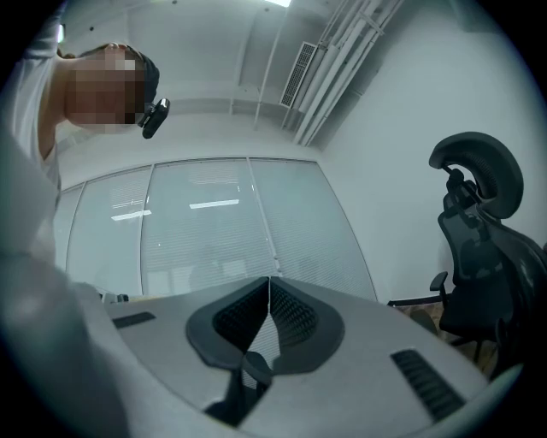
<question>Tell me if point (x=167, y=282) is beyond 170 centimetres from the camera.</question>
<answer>No.</answer>
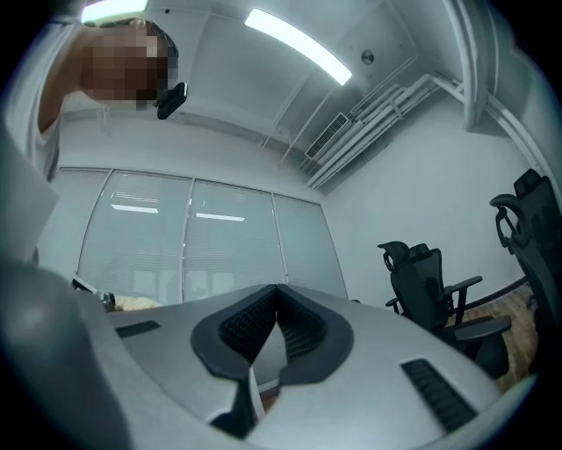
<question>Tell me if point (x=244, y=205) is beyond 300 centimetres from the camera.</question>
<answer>No.</answer>
